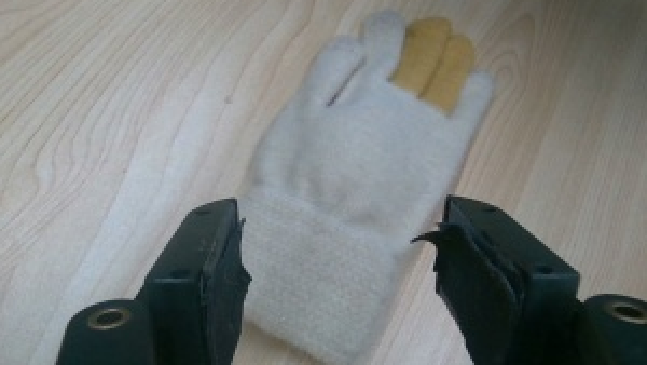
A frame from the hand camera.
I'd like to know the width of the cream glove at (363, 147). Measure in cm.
Probably around 8.2 centimeters.
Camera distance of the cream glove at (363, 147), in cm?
It's 20.3 centimeters away.
